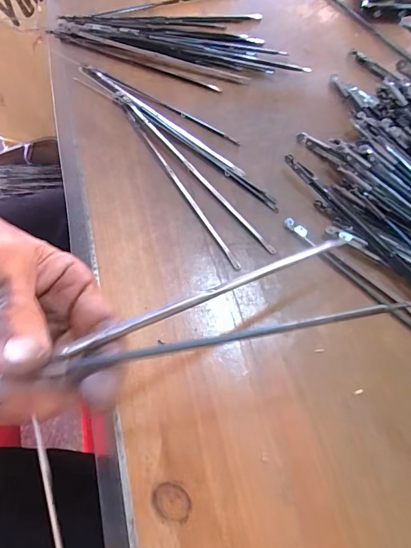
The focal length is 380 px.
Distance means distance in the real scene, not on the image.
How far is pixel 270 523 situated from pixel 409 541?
68 millimetres

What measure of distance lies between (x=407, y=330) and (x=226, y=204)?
5.58 inches

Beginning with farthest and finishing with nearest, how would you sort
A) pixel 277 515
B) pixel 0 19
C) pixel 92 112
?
pixel 0 19 > pixel 92 112 > pixel 277 515

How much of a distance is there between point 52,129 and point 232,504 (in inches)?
34.33

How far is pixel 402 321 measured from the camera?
0.848 feet

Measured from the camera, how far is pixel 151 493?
0.220 m

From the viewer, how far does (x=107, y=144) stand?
0.984 ft

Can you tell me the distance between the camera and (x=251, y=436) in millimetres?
233

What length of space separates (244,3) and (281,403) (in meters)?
0.387

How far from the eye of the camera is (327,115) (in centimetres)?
32.0

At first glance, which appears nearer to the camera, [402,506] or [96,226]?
[402,506]

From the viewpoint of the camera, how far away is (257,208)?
282mm

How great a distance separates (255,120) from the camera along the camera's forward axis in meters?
0.314

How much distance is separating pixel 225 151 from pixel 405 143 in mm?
129

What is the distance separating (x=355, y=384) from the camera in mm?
246

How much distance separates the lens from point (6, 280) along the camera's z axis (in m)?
0.154

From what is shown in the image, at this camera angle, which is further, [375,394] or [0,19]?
[0,19]

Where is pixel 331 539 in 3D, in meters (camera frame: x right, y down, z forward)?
(0.062, 0.130, 0.219)

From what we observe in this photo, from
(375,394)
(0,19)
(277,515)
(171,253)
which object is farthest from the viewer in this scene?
(0,19)

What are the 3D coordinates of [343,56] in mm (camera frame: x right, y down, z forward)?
(130, -208, 343)

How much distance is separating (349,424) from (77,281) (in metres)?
0.173

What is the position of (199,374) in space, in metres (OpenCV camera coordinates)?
(-0.005, 0.059, 0.243)
